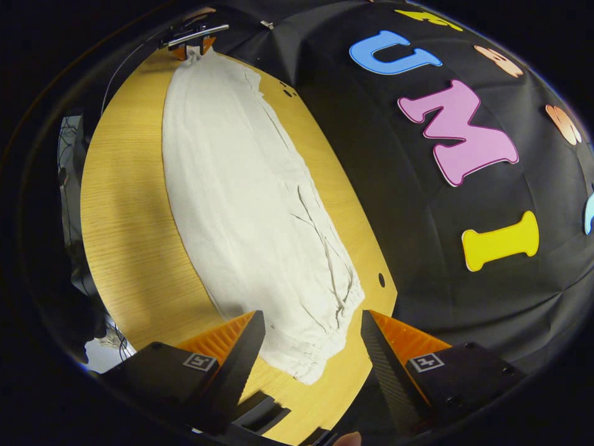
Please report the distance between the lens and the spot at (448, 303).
568 mm, roughly.
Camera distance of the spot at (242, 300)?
Estimated at 202 mm.
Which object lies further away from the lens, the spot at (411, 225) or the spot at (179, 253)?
The spot at (411, 225).
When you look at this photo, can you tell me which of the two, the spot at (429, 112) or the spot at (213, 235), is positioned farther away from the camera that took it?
The spot at (429, 112) lies farther out.
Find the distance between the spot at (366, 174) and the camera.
Its depth is about 695 mm.
